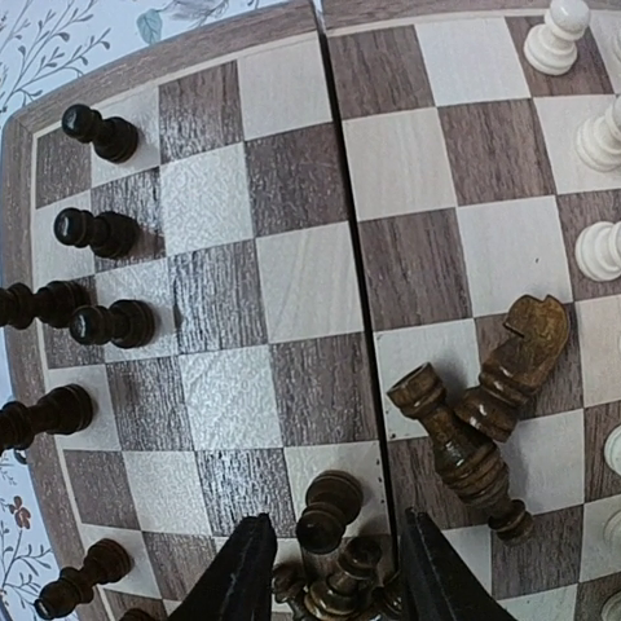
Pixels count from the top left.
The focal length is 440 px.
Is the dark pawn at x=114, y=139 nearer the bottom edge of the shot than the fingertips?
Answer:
no
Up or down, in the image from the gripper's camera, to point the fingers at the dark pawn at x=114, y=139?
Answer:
up
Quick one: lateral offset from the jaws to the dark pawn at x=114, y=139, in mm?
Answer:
70 mm left
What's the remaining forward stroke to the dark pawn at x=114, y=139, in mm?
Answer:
73 mm
